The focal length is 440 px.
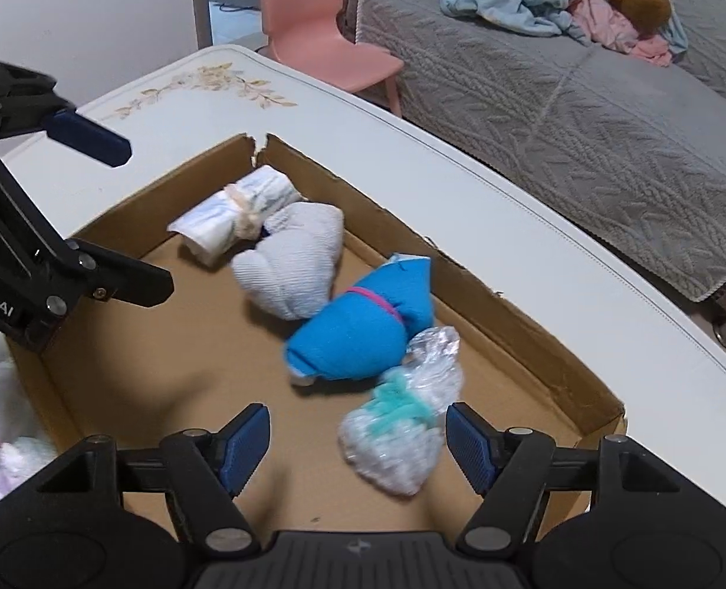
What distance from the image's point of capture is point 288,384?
0.772 feet

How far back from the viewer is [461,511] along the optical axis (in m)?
0.202

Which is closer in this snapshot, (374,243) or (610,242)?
(374,243)

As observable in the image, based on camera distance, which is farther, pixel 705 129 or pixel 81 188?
pixel 705 129

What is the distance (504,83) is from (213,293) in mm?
681

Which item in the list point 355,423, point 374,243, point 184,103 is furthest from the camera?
point 184,103

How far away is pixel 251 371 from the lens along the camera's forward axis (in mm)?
237

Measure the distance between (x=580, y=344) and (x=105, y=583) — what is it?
285mm

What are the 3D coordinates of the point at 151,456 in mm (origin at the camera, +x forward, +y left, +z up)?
(79, 45, -33)

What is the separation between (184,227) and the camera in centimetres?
24.2

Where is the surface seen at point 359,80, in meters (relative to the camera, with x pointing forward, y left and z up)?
(0.754, 0.008, 0.407)

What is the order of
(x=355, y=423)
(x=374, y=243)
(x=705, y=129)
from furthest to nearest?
(x=705, y=129) → (x=374, y=243) → (x=355, y=423)

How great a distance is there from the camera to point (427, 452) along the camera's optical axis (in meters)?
0.185

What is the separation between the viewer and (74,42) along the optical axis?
0.672m

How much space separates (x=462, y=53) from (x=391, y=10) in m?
0.173

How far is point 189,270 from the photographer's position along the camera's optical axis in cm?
26.6

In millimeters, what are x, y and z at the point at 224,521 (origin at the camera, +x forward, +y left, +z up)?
(60, 22, -36)

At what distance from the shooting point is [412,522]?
0.197 metres

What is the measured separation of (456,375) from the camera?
0.202 meters

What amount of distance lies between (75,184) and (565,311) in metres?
0.412

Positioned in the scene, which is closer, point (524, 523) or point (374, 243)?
point (524, 523)

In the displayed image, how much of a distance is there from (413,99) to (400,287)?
752 mm

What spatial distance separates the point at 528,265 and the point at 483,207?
0.061 m
